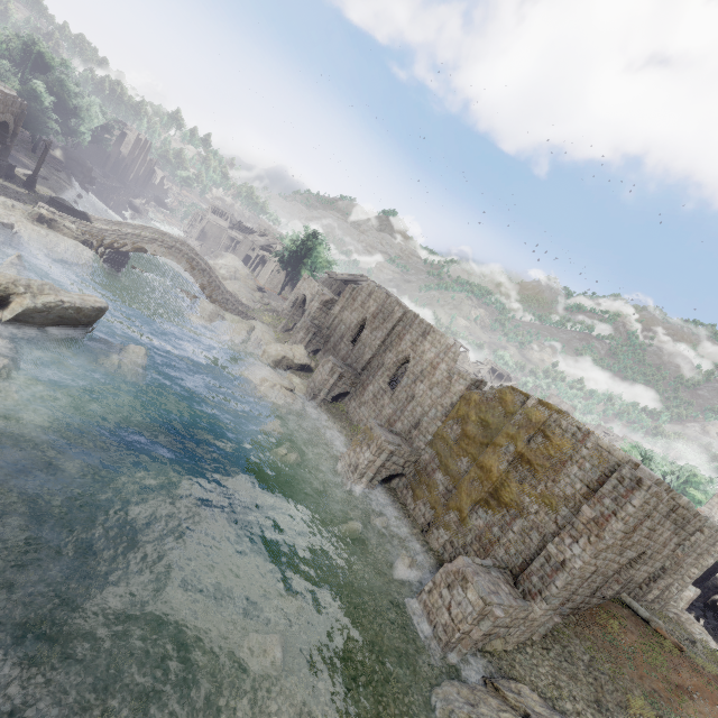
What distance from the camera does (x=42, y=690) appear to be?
7.44 m

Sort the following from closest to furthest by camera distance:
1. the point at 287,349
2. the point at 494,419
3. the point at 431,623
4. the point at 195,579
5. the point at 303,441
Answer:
the point at 195,579, the point at 431,623, the point at 494,419, the point at 303,441, the point at 287,349

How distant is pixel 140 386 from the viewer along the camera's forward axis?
19906 mm

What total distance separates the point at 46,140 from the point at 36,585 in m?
37.3

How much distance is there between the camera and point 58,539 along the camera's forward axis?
34.4 feet

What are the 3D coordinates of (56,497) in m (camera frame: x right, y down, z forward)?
(-9.79, 4.49, 11.62)

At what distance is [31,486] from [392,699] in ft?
43.1

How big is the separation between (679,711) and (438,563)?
33.1 feet

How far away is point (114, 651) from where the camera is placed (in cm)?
876

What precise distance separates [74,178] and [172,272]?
30.0m

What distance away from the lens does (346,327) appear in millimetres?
35812

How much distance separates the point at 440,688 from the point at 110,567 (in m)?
11.1

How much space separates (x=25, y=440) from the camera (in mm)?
12578

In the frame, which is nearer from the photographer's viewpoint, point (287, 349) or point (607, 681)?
point (607, 681)

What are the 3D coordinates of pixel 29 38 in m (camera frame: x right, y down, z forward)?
(-39.01, -37.95, 42.53)

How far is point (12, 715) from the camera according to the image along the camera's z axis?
271 inches

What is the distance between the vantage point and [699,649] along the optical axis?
19.0 m

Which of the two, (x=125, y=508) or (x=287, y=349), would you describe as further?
(x=287, y=349)

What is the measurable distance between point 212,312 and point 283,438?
19533mm

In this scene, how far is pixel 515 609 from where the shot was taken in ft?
44.8

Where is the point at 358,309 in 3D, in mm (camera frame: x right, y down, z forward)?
(-55, -4924, 35406)

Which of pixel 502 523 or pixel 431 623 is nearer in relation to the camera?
pixel 431 623

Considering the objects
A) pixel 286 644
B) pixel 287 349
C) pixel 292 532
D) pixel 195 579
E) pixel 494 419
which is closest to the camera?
pixel 286 644
